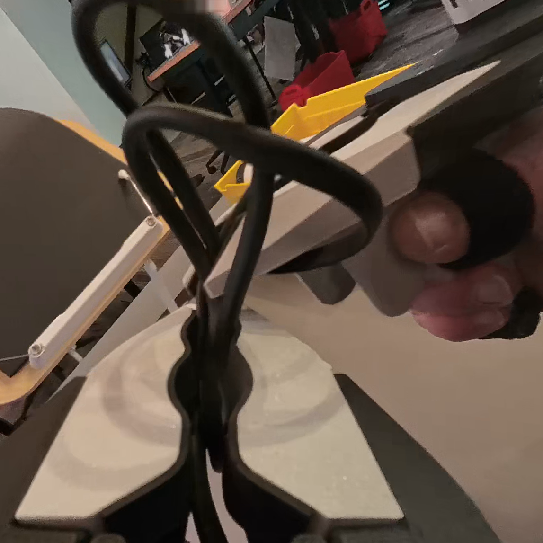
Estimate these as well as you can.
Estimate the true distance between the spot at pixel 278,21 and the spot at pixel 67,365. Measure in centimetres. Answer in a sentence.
The distance separating the spot at pixel 278,21 and the spot at pixel 67,365 is roughly 311.3 centimetres.
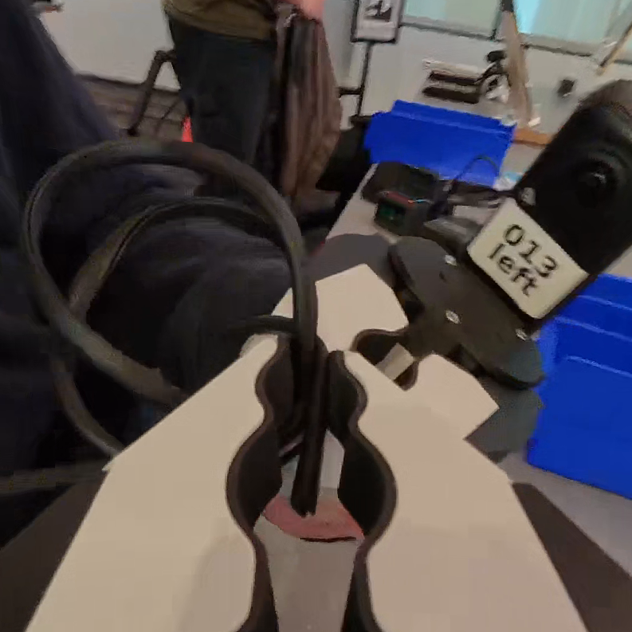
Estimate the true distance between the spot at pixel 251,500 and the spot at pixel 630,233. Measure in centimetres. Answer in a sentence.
The distance separating the spot at pixel 251,500 and the spot at pixel 630,233 is roughly 17.0 centimetres.
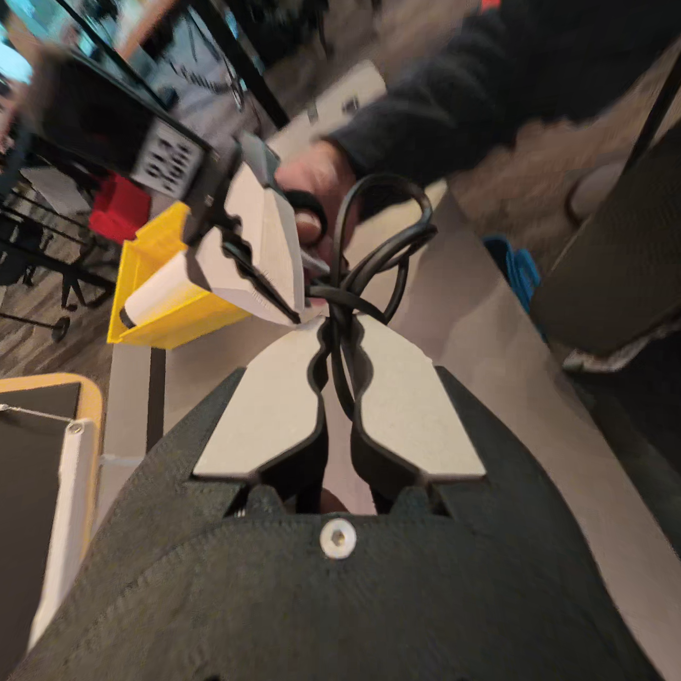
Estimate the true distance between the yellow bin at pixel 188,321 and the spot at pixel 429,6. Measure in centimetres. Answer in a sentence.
The distance separating the yellow bin at pixel 188,321 and the spot at pixel 429,6 is roughly 218.1 centimetres.
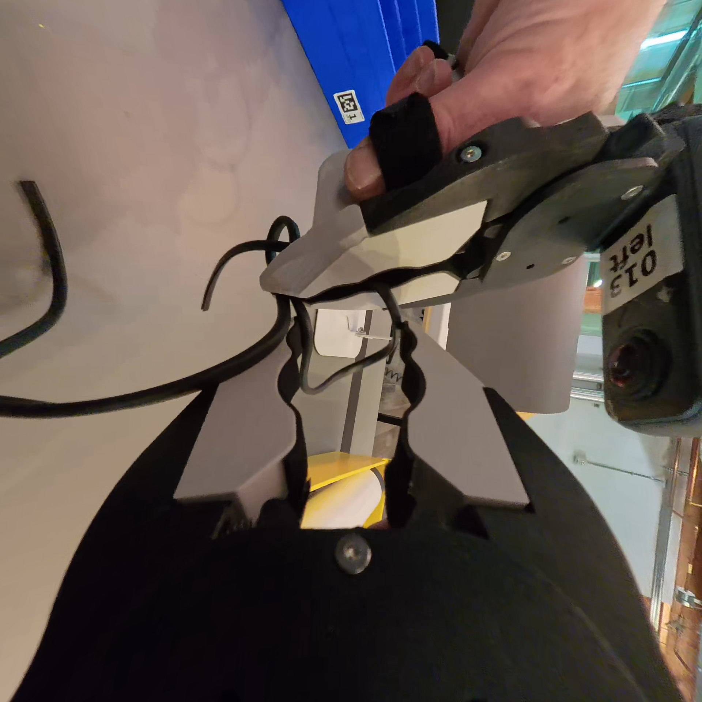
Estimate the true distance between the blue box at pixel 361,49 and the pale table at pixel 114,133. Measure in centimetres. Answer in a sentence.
The distance separating the blue box at pixel 361,49 and the pale table at pixel 114,133 is roughly 27.5 centimetres.
